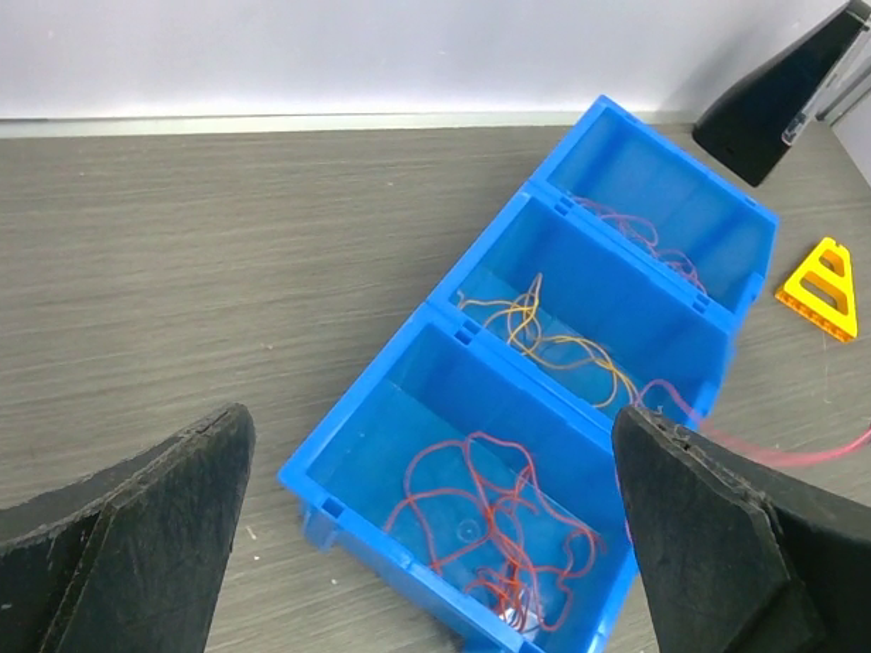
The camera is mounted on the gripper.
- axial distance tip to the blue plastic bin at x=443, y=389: 0.190 metres
